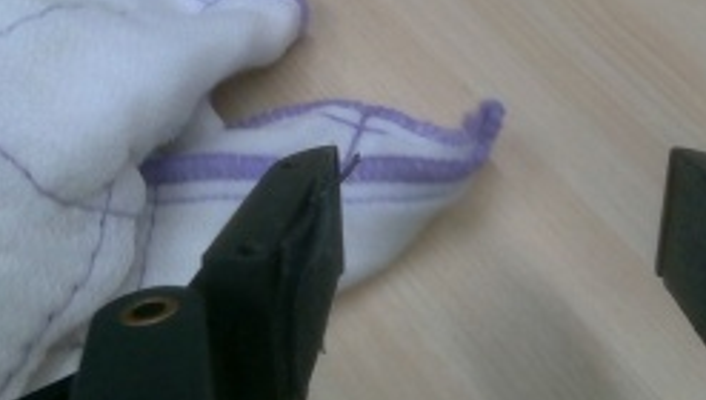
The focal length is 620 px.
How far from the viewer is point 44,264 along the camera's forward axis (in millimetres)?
124

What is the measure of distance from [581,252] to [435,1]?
8.7cm

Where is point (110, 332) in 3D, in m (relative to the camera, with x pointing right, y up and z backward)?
(-0.023, -0.013, -0.066)

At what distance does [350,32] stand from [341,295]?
77 millimetres

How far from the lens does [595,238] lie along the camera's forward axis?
14.2 centimetres

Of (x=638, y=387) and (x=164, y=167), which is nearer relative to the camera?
(x=638, y=387)

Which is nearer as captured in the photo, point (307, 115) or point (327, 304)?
point (327, 304)

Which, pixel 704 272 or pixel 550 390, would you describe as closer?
pixel 704 272

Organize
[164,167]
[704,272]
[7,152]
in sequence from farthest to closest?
[164,167] > [7,152] > [704,272]

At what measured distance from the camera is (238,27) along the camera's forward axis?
150mm

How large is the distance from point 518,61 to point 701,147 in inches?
2.11

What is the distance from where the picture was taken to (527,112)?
0.524 ft

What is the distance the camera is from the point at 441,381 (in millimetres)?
134

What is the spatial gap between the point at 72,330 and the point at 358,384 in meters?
0.057

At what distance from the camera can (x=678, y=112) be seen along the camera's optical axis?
15.3cm

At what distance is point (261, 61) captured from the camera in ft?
0.533

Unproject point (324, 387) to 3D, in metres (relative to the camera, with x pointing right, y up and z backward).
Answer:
(-0.005, -0.039, -0.138)

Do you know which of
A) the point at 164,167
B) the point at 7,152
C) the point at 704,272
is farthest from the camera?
the point at 164,167

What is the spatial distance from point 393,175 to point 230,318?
0.234 feet

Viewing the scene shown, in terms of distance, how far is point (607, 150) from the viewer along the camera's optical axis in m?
0.152

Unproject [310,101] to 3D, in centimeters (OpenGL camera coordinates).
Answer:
(-1.1, 2.7, -17.0)

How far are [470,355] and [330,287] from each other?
0.186 feet

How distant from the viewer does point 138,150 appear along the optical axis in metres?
0.132
